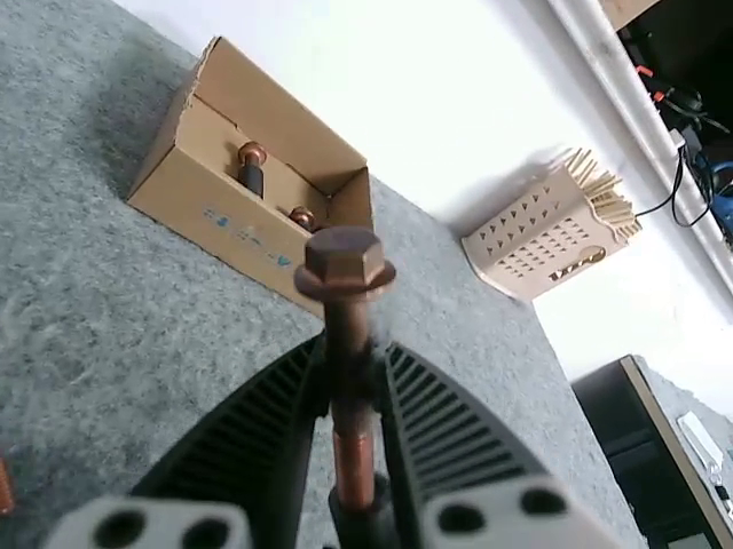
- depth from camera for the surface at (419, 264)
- Approximately 52.6 centimetres.
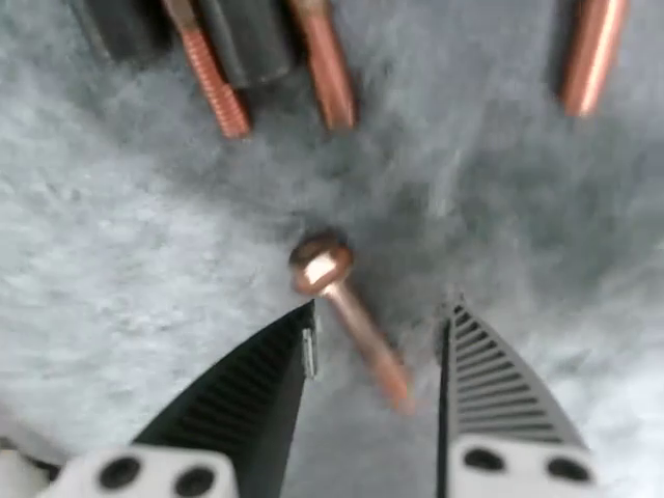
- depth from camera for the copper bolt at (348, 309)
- Approximately 14.1 centimetres.
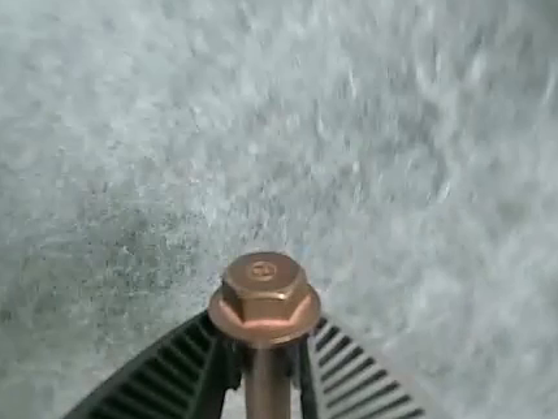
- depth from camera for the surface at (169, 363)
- Approximately 10.7 centimetres.
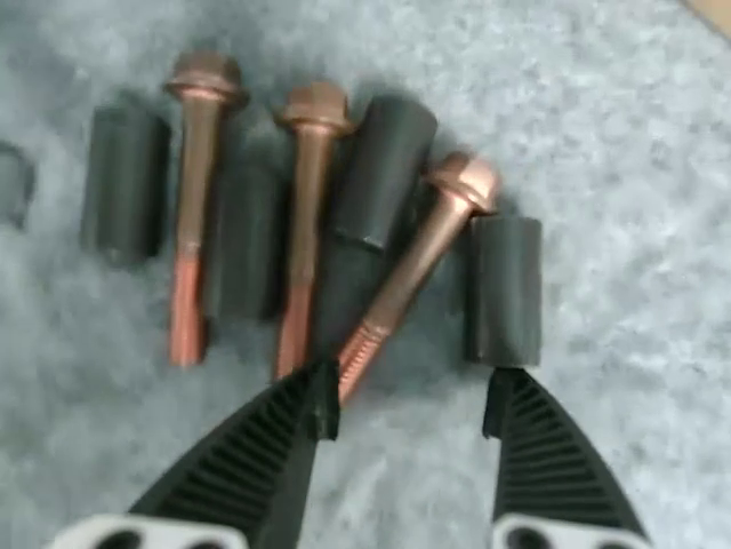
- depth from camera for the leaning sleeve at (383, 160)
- Approximately 11.6 centimetres.
